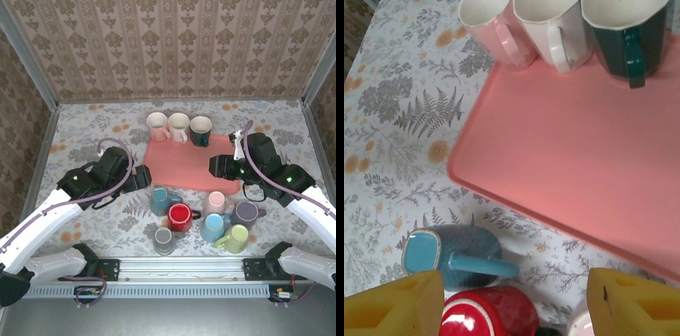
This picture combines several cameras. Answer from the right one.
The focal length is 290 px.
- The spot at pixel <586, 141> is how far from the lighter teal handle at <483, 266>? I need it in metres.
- Just about 0.194 metres.
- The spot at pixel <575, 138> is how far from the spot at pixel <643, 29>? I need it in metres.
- Just about 0.145 metres.
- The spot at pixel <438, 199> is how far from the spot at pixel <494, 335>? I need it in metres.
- Just about 0.233 metres.
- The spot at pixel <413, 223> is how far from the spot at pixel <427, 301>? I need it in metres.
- Just about 0.399 metres.
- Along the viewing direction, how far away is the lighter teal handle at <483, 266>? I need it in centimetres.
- Depth: 29.9 centimetres.
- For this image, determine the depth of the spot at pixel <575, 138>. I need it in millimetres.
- It's roughly 372 millimetres from the lens.
